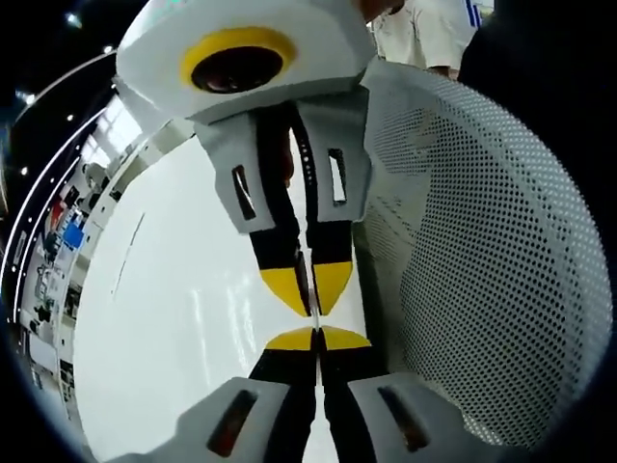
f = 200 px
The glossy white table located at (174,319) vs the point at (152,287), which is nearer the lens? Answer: glossy white table located at (174,319)
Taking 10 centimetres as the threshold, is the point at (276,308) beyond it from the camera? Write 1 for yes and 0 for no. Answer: 1
